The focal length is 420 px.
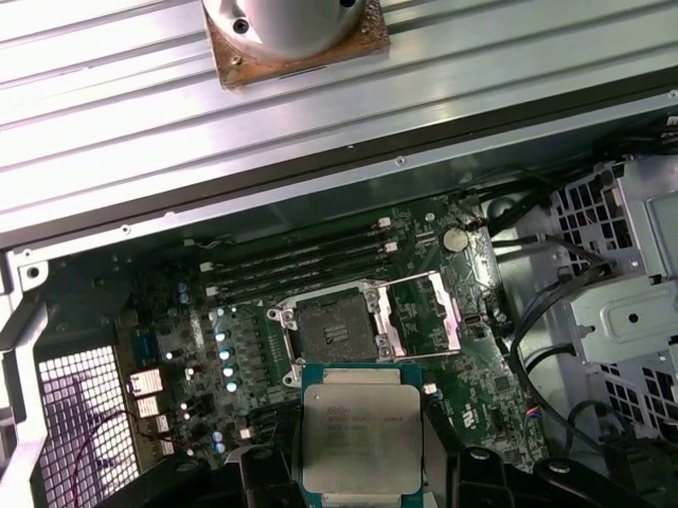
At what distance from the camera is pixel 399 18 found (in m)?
0.385

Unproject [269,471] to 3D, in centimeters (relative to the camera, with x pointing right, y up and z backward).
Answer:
(-1.6, -5.0, -9.8)

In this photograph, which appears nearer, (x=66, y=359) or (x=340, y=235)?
(x=66, y=359)

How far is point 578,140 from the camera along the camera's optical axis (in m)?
0.277

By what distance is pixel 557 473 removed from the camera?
0.102 m

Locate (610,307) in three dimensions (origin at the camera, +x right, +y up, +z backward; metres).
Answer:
(0.172, -0.031, -0.262)

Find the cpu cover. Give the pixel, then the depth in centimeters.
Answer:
[424, 311], 34.5 centimeters

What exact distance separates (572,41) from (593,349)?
28.2 cm

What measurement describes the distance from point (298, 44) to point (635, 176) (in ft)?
0.894

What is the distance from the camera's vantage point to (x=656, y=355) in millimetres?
274

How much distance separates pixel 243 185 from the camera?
20.2 cm

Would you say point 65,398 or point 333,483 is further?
point 65,398

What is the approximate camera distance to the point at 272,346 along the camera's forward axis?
1.130 ft

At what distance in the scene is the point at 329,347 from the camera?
0.342 meters

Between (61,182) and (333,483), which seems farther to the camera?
(61,182)

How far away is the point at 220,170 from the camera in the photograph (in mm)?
376

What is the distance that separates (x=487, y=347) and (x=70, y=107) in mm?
424

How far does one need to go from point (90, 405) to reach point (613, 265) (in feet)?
1.202
